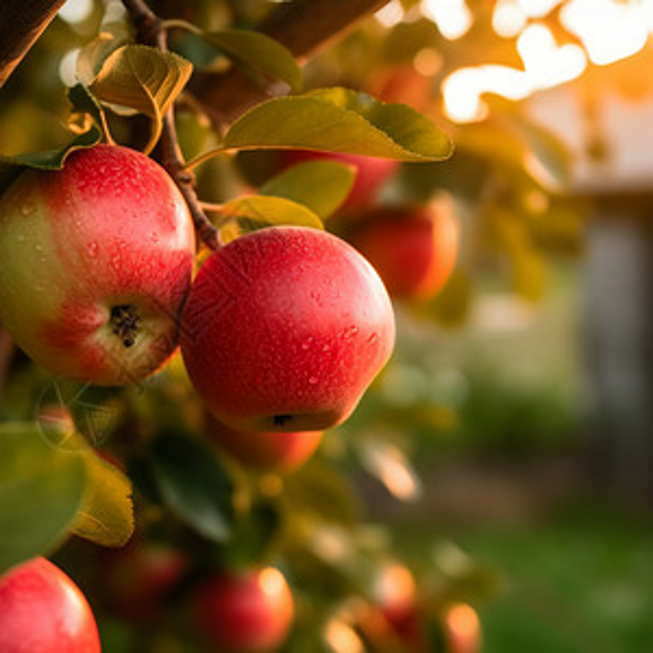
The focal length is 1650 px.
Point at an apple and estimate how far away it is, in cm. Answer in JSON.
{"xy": [92, 264], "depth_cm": 52.1}
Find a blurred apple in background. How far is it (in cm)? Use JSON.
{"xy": [264, 445], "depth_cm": 79.6}
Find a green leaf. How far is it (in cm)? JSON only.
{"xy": [336, 127], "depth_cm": 54.1}
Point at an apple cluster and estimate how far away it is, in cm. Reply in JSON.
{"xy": [153, 299], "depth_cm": 53.6}
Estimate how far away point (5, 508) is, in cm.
45.0
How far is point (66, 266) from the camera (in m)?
0.520
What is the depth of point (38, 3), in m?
0.514
